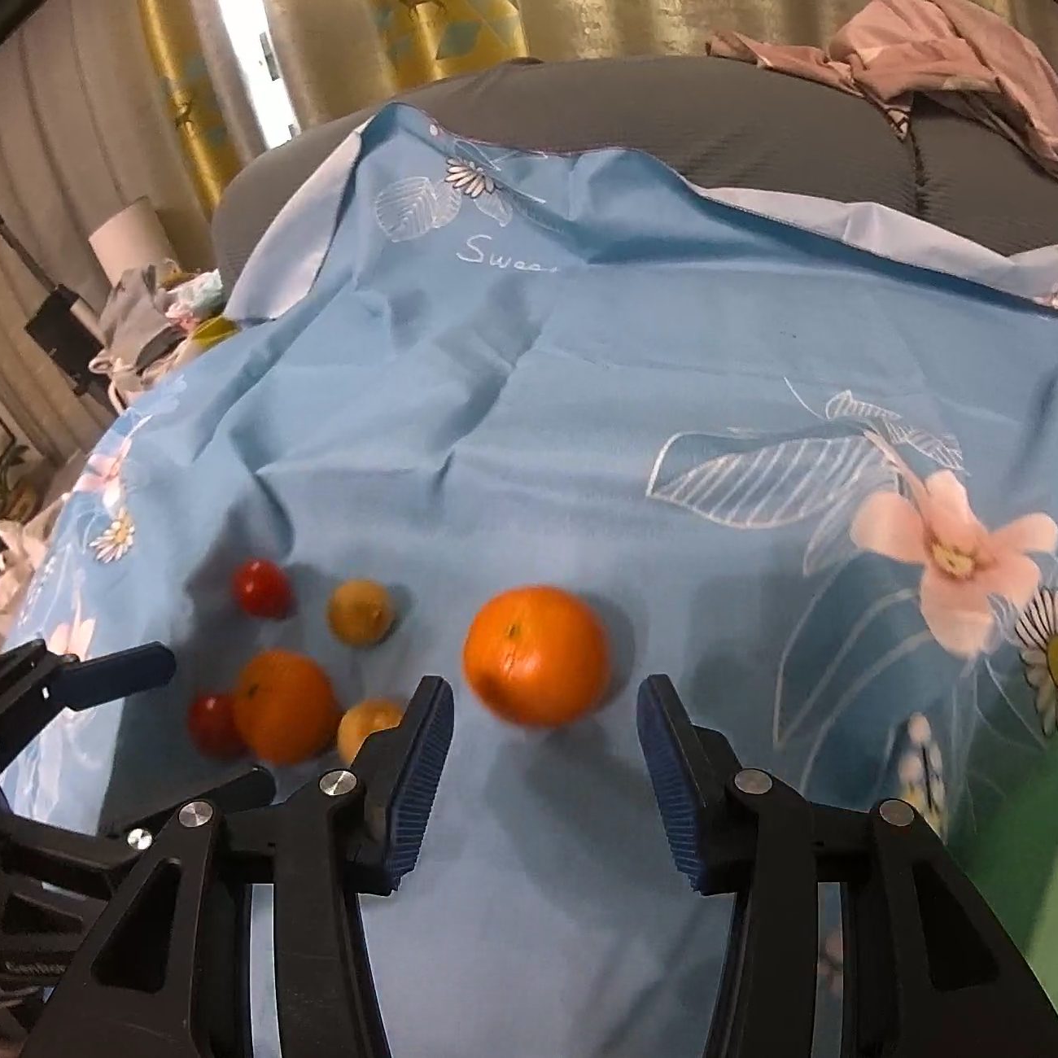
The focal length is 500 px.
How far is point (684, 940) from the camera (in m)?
0.098
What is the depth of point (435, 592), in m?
0.168
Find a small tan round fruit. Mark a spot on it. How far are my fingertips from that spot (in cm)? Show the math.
Where the fingertips would meet: at (553, 697), depth ≈ 12.9 cm
Small tan round fruit: at (359, 615), depth ≈ 15.7 cm
Ahead = object depth − fingertip depth = 15.7 − 12.9 = 2.8 cm
Right of the fingertips ≈ -6.4 cm
Down from the fingertips ≈ -1.8 cm
Total distance = √(ahead² + right² + down²) = √(2.8² + (-6.4)² + (-1.8)²) = 7.2 cm
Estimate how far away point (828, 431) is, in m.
0.151
